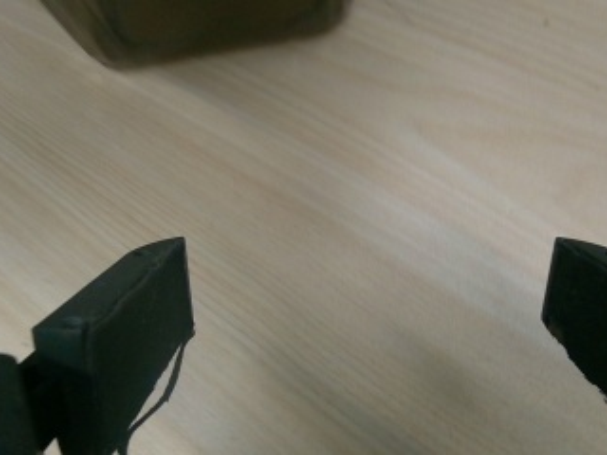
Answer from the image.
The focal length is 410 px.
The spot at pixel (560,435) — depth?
114mm
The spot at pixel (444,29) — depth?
183mm
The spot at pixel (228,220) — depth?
155mm
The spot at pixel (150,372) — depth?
77mm
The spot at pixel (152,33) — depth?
190mm
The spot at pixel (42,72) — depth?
196mm
